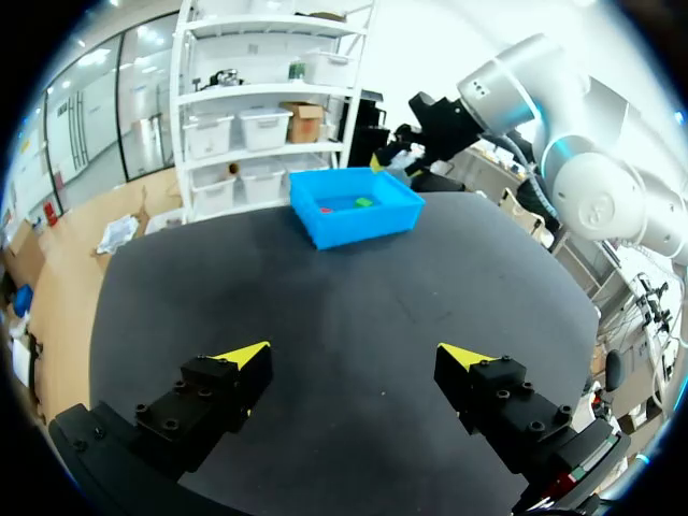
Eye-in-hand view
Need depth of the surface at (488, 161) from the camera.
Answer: 201.2 centimetres.
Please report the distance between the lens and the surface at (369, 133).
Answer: 155.6 centimetres.
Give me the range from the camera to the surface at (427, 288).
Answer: 35.8 centimetres.
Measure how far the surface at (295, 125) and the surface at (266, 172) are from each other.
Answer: 39.7 centimetres.
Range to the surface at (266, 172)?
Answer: 140.7 centimetres.
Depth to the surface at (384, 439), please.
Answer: 18.6 centimetres.
